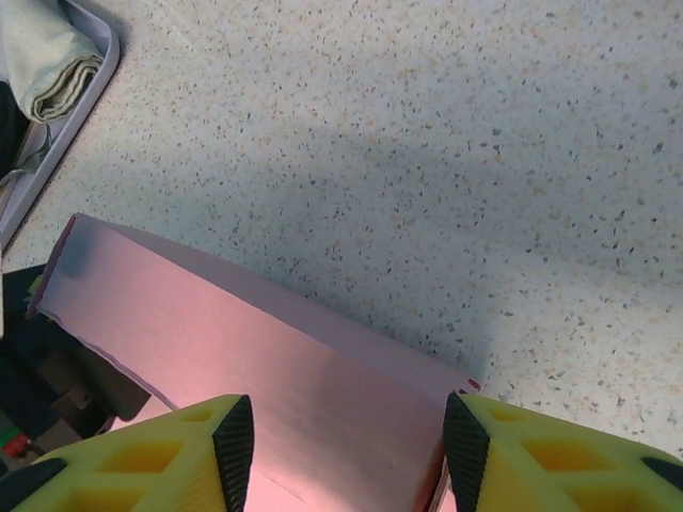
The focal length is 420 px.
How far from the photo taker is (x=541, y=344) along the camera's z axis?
0.191m

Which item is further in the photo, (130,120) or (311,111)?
(130,120)

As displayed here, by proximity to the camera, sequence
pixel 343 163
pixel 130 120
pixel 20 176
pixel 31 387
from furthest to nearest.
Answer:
pixel 20 176
pixel 130 120
pixel 343 163
pixel 31 387

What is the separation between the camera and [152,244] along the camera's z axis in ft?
0.488

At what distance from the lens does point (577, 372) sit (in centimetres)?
18.3

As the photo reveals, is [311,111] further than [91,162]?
No

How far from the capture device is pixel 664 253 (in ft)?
0.587

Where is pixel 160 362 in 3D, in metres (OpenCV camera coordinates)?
(-0.057, 0.032, 0.131)

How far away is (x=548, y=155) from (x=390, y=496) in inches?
6.91

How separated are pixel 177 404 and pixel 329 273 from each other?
0.128 m

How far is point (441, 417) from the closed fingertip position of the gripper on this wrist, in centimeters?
2.9

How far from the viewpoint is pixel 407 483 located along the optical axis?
0.356ft

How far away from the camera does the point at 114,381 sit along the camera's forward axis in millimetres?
163

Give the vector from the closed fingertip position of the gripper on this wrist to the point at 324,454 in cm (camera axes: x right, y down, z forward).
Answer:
(-0.6, 2.0, 2.3)

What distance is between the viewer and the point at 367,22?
10.63 inches

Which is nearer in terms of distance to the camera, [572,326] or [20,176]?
[572,326]

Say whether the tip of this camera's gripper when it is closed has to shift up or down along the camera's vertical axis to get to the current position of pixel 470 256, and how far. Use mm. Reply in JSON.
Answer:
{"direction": "up", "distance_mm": 37}

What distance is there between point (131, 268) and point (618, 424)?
0.660ft

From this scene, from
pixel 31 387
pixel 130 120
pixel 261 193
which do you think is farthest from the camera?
pixel 130 120

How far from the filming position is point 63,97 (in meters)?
0.358

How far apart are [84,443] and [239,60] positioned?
306 millimetres

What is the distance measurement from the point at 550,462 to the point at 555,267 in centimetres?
14.4

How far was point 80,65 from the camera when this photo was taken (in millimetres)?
356

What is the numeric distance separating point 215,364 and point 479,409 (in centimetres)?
8.3

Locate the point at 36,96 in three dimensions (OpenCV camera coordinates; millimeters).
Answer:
(-256, -137, 346)

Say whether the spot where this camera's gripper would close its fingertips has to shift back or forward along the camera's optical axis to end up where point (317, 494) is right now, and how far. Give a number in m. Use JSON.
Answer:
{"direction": "forward", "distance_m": 0.023}

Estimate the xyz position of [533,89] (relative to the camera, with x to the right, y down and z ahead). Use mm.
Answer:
(99, -90, 217)
